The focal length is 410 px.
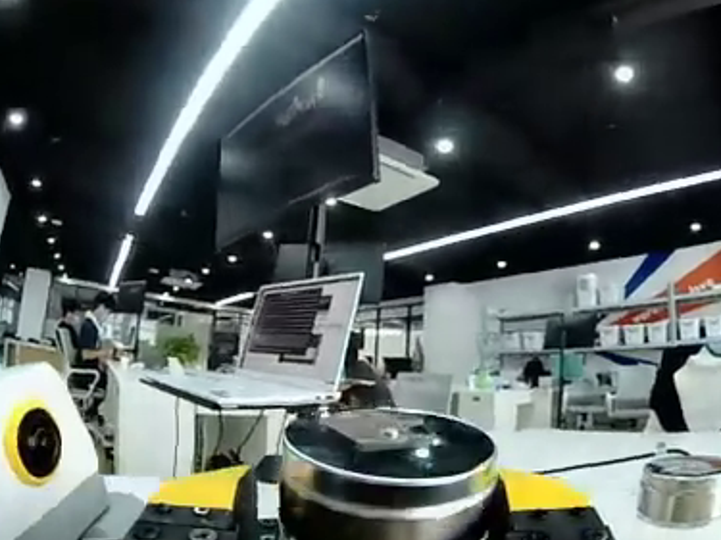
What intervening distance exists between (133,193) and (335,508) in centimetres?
540.0

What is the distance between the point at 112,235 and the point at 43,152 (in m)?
2.369

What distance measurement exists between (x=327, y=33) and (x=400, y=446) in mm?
2880

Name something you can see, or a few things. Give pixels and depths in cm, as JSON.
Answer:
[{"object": "open laptop", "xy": [275, 346], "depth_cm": 86.7}]

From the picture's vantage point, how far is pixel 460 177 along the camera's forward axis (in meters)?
4.074

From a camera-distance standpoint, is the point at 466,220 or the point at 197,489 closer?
the point at 197,489

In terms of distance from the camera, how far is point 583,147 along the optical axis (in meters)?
3.223

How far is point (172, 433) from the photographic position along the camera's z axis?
5.684 ft

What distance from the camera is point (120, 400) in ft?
5.322

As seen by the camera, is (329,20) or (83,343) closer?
(329,20)

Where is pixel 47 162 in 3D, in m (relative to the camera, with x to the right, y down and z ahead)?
(-3.784, -1.356, 3.709)

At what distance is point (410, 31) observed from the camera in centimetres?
236.1

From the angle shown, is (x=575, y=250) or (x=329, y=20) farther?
(x=575, y=250)

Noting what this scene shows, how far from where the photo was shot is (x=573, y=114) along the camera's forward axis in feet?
9.325

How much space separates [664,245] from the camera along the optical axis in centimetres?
424.4

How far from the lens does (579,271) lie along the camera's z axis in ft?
16.985

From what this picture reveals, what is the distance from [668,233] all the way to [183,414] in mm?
5623

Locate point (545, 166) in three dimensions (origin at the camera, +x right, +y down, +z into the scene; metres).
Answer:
(1.825, -1.054, 3.663)
